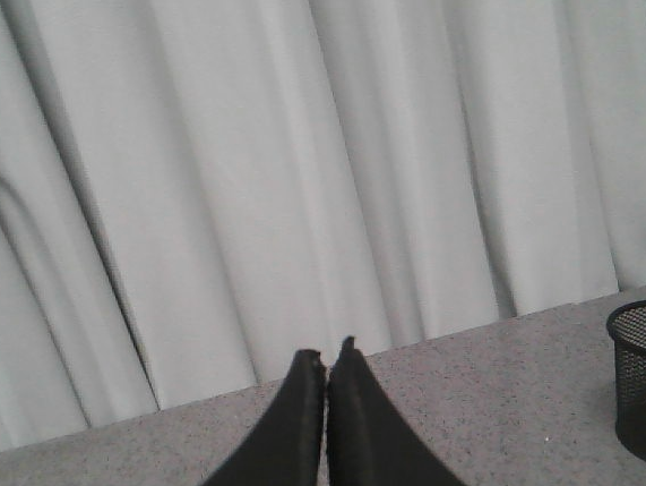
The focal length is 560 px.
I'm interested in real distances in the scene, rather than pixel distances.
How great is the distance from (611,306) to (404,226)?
259 millimetres

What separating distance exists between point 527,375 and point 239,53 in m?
0.414

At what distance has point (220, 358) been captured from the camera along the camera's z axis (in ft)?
1.950

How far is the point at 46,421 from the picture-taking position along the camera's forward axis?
57.9 centimetres

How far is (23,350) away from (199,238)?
19.9 cm

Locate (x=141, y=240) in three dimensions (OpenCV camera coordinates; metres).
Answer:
(-0.172, -0.002, 0.534)

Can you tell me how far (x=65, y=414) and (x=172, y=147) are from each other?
295 millimetres

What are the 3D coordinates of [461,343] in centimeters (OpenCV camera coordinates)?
(15.2, 11.1, 61.9)

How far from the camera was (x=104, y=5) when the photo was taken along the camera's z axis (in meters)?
0.474

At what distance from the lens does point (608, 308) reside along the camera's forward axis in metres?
0.635

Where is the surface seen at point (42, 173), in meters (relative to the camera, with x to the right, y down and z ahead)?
(-0.249, -0.061, 0.500)

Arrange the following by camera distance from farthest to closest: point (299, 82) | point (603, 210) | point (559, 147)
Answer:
1. point (603, 210)
2. point (559, 147)
3. point (299, 82)

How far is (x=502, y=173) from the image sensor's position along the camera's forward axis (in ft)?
2.003

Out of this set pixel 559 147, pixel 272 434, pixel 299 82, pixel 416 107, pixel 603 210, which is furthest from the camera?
pixel 603 210

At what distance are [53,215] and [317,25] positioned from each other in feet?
0.998

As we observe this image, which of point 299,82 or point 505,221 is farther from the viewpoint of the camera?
point 505,221

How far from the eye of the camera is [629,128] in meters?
0.649

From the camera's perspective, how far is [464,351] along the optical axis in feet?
1.977

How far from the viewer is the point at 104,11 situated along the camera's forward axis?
47.5 centimetres

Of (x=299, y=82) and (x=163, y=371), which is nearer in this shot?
(x=299, y=82)

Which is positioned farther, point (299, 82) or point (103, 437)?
point (103, 437)

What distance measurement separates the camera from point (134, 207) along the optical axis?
1.717 feet

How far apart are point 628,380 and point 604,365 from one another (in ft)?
0.444
